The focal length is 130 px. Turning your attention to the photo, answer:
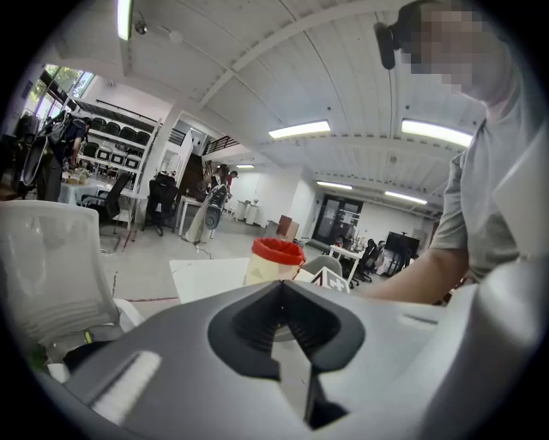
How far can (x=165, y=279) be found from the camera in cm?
107.5

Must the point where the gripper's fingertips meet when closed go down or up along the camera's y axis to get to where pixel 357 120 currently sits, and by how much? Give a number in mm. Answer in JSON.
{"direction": "up", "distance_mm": 1633}

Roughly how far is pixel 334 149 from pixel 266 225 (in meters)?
3.159

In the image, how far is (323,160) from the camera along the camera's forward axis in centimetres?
336.1

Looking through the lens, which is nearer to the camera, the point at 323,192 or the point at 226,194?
the point at 226,194

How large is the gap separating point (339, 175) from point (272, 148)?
2.365 m

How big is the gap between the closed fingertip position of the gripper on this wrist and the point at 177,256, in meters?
2.172

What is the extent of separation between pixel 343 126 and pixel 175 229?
3.990 m

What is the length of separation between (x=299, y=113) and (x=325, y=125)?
0.723 m

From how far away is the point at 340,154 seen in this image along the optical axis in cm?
277.1

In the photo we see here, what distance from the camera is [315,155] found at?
3.291 meters

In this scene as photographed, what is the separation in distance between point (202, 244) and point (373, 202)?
5443mm

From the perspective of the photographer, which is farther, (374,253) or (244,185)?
(244,185)

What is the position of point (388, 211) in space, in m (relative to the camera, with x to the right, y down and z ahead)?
(4.068, -0.213, 3.859)

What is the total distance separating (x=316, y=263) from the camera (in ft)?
4.133

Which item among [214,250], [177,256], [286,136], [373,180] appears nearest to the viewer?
[177,256]

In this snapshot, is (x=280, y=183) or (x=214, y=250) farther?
(x=280, y=183)

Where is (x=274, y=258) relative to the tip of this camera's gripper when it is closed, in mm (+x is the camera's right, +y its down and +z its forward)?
(-16, 64, 252)

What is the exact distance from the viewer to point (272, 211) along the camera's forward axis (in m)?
4.502

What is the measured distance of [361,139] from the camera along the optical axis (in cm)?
190.0

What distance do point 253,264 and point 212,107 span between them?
3471mm

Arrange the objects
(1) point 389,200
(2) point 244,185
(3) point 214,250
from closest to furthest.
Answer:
(3) point 214,250
(1) point 389,200
(2) point 244,185

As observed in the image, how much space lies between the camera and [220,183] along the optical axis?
225.0 cm

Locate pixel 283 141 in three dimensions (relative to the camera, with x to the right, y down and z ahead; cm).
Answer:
(16.8, -195.4, 301.8)

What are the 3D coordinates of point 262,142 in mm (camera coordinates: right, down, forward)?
(-431, -2188, 3417)

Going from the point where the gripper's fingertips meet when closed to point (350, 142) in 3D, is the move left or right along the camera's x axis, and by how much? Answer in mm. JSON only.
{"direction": "right", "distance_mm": 1375}

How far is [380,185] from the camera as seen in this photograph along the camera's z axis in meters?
3.168
